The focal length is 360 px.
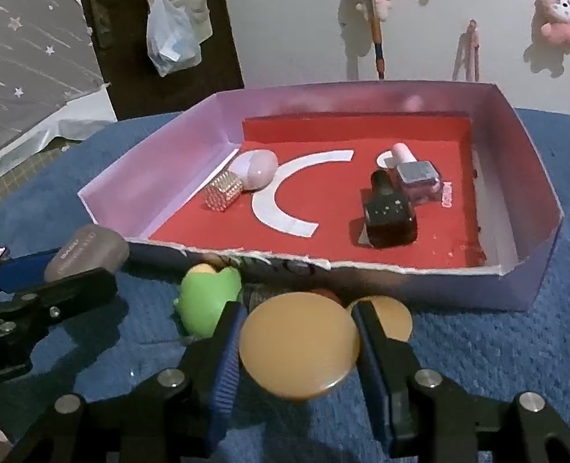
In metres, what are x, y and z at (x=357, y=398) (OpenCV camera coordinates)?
(0.035, 0.082, 0.160)

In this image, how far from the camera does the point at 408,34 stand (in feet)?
3.985

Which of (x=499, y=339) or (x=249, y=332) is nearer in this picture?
(x=249, y=332)

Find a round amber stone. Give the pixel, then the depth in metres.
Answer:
(300,344), 0.105 metres

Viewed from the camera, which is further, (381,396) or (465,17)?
(465,17)

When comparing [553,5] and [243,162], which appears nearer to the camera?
[243,162]

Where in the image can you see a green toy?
(209, 292)

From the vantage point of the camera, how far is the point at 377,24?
1132 millimetres

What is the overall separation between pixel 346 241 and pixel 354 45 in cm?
136.4

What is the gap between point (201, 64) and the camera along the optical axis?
1327 mm

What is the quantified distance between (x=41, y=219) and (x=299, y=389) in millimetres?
446

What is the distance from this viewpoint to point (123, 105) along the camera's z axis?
38.94 inches

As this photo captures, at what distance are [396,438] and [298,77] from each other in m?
1.654

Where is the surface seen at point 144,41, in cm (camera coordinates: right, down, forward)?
(-48.4, -63.7, 102.0)

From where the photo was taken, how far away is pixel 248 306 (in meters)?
0.192

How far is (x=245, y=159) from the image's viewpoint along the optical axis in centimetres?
33.5

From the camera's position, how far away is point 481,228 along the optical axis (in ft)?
0.748

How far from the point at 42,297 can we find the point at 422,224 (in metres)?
0.240

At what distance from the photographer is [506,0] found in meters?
0.951
